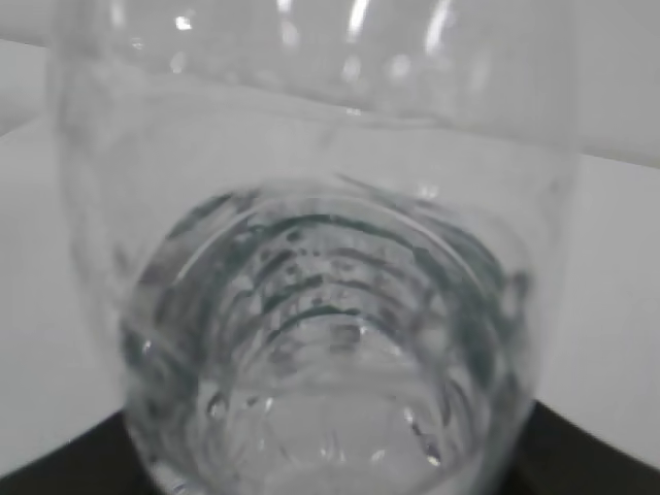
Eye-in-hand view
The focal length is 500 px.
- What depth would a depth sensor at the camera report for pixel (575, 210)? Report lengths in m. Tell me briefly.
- Roughly 0.37 meters.
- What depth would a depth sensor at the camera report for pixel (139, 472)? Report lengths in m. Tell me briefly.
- Roughly 0.06 meters.
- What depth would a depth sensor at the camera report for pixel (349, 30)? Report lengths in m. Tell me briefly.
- Roughly 0.39 meters.
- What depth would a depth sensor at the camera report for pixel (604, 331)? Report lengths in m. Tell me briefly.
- Roughly 0.28 meters.
